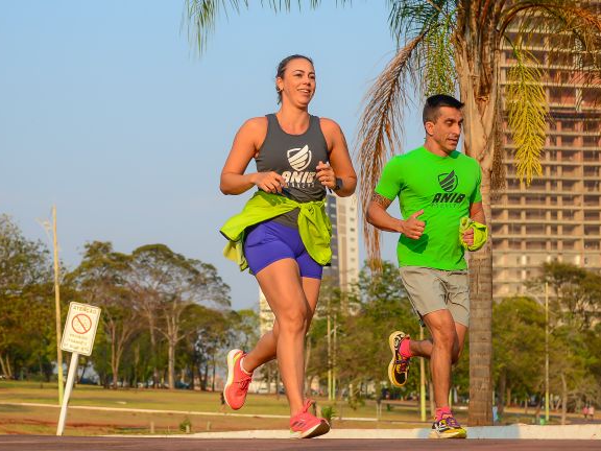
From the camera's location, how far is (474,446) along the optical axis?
193 inches

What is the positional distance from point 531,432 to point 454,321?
6.77 feet

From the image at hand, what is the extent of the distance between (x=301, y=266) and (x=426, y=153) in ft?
5.43

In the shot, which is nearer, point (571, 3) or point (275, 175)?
point (275, 175)

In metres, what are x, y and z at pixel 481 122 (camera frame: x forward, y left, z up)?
(16.48, -2.36, 1.34)

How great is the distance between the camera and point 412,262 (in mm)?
8377

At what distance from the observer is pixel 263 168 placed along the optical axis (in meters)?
7.27

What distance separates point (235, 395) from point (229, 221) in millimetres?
1177

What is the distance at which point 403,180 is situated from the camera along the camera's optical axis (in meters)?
8.44

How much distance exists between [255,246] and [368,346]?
55377 mm

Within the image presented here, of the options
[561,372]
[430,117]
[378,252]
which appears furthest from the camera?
[561,372]

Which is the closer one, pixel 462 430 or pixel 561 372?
pixel 462 430

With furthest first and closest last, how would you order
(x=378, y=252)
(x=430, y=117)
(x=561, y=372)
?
(x=561, y=372) > (x=378, y=252) > (x=430, y=117)

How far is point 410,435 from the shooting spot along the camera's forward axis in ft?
37.2

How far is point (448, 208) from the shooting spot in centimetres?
833

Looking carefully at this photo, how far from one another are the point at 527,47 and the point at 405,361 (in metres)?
9.60

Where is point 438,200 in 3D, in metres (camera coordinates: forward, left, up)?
(8.33, -0.91, 0.16)

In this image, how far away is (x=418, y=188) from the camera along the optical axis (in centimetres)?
832

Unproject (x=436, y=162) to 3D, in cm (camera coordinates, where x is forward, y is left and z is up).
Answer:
(841, -91, 42)

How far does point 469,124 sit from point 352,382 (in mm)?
47340

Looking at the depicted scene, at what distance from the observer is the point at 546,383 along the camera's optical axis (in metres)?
69.6

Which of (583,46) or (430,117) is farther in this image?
(583,46)

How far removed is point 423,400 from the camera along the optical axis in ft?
200
